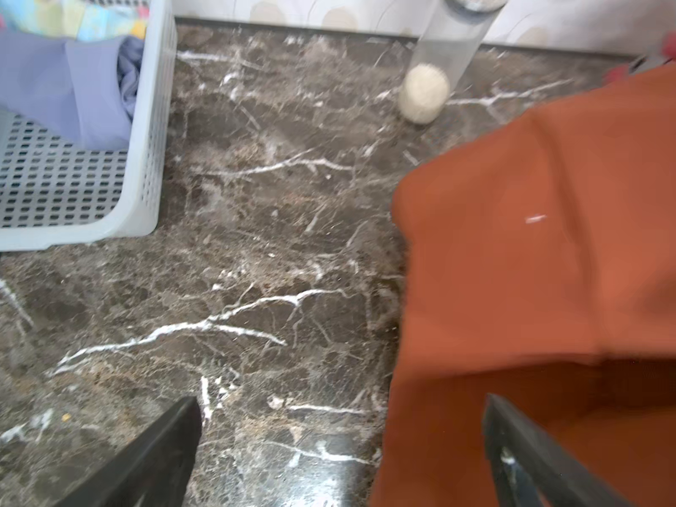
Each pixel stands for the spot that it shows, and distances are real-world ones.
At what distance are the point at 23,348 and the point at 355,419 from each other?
35.0cm

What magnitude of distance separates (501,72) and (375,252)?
35.5 cm

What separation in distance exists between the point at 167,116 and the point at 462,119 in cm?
40.0

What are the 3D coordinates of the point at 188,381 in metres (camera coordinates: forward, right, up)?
(0.300, -0.157, -0.126)

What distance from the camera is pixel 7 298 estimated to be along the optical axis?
0.304 meters

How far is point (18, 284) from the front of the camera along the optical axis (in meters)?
0.308

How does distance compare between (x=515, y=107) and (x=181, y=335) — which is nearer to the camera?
(x=181, y=335)

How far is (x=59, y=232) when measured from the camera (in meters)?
0.223

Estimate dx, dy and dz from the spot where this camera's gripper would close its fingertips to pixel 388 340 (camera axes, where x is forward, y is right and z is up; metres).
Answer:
(0.233, 0.058, -0.044)

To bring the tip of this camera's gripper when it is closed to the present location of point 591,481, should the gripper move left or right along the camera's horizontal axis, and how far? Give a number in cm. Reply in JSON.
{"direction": "right", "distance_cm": 5.4}

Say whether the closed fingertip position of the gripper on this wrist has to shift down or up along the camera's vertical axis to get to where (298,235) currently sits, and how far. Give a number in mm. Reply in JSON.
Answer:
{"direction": "up", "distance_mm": 71}

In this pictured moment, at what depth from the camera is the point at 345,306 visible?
33.3 cm

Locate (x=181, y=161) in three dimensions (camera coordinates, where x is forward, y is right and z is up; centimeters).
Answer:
(35.9, -19.7, 10.9)

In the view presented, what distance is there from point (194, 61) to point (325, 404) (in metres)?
0.455

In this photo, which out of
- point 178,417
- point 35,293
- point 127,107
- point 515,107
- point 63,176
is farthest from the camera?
point 515,107

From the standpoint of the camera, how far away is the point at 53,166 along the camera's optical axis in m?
0.339

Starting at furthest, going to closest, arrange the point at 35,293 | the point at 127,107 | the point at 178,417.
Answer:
the point at 35,293, the point at 127,107, the point at 178,417

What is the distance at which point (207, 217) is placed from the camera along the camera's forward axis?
1.131 ft

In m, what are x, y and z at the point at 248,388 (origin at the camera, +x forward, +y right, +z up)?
(0.304, -0.095, -0.134)

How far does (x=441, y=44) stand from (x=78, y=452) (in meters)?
0.539

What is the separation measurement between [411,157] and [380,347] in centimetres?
24.1

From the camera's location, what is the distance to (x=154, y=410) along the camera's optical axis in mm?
291

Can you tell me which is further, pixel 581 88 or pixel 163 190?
pixel 581 88

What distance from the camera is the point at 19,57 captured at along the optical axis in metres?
0.275

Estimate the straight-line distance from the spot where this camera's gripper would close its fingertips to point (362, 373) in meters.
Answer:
0.236

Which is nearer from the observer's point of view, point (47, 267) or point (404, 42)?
point (47, 267)

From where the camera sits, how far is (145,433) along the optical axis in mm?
78
